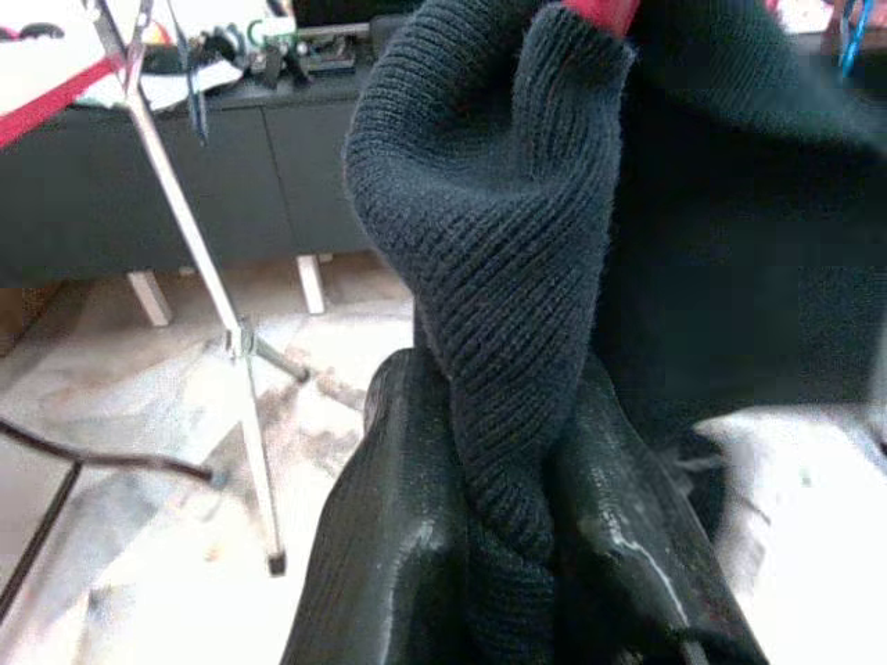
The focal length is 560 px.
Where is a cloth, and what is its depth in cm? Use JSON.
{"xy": [488, 160], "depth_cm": 7.4}
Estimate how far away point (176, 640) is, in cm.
79.4
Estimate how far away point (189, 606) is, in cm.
82.7
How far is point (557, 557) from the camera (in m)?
0.059
